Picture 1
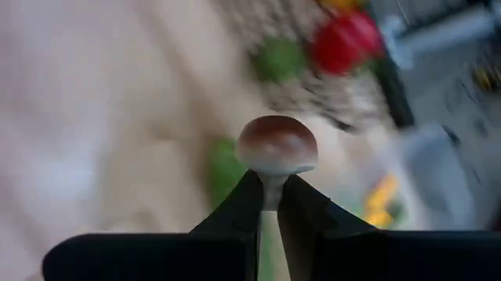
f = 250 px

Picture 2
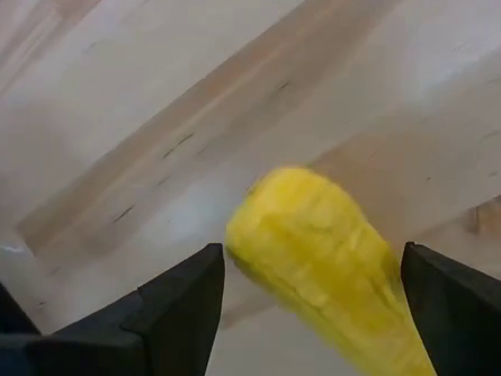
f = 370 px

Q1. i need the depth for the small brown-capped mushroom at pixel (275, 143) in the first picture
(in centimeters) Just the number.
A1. 8.2

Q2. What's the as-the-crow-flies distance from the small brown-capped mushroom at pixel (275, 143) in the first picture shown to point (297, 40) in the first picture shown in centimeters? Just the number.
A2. 24.5

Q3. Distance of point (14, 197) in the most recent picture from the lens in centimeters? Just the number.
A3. 17.2

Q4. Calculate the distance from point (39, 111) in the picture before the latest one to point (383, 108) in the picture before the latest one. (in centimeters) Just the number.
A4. 38.1

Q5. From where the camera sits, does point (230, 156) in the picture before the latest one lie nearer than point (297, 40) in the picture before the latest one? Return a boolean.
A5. true

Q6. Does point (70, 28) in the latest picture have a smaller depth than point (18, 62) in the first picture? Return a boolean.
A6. true

